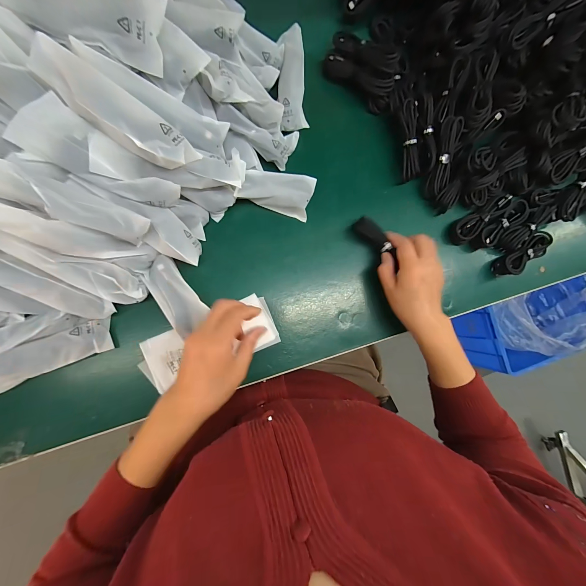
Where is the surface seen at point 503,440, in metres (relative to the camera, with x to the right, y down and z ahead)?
(0.258, 0.180, 0.315)

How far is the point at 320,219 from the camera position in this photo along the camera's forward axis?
1.277ft

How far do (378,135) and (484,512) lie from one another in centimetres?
47.4

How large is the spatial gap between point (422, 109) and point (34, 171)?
1.625 feet

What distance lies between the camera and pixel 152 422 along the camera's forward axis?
26.1 cm

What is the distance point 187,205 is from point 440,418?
0.463 meters

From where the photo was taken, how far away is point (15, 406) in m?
0.305

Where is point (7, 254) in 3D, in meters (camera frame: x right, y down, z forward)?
(-0.292, -0.039, 0.263)

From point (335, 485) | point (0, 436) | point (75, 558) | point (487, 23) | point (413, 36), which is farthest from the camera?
point (413, 36)

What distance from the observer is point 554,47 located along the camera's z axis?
0.387 m

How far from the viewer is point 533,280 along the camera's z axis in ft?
1.416

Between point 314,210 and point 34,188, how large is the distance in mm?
312

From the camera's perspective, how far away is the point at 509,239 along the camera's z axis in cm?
41.6

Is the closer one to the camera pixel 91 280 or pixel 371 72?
pixel 91 280

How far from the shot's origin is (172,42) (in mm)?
284

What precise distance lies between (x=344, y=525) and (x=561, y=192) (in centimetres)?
60.7

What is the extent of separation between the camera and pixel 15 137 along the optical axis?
0.246 meters

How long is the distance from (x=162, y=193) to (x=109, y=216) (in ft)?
0.201

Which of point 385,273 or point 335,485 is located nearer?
point 335,485

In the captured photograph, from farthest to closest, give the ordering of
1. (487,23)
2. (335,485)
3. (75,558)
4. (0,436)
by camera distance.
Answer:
(487,23), (0,436), (75,558), (335,485)

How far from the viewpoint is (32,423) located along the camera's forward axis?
0.313 metres

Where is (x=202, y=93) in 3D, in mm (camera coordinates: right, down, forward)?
(-113, -249, 321)

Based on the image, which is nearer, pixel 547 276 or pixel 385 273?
pixel 385 273
